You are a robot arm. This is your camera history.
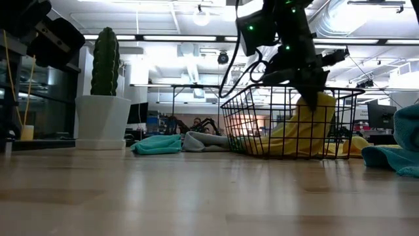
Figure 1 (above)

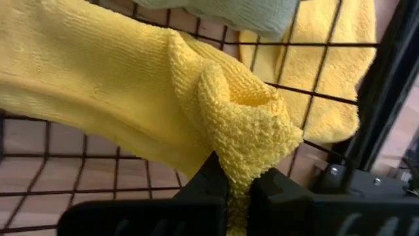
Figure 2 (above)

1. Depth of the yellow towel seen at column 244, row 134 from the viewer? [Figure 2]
about 3.1 inches
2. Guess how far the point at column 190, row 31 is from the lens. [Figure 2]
about 7.1 inches
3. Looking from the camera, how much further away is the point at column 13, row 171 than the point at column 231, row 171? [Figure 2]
about 3.3 inches
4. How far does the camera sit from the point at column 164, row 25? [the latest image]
about 6.7 inches
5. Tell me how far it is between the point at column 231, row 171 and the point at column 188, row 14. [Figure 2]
about 5.8 inches
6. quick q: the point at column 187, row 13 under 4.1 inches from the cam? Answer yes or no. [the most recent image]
no
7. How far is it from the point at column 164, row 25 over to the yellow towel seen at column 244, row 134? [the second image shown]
about 5.2 inches
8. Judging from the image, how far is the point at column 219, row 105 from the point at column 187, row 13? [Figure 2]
about 4.9 inches
